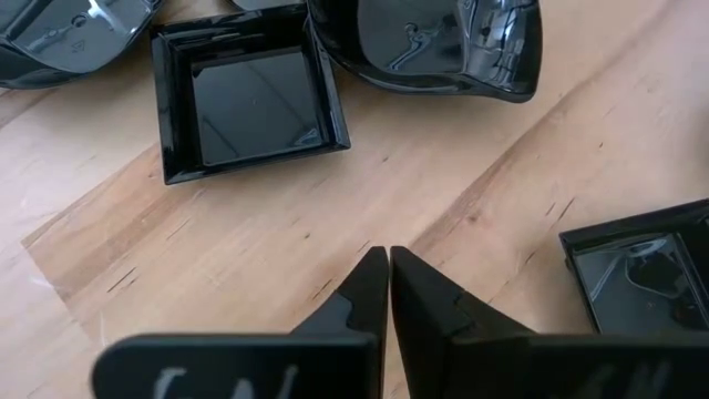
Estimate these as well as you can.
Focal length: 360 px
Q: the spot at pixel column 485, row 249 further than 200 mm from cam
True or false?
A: false
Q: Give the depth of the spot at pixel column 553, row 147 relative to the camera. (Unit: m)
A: 0.143 m
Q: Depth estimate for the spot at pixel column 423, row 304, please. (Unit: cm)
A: 7.1 cm
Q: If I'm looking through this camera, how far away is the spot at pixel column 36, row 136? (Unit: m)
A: 0.135 m
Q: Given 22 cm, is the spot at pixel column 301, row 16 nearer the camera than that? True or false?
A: true
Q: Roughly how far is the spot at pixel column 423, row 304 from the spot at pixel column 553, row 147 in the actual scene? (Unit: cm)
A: 10.6 cm
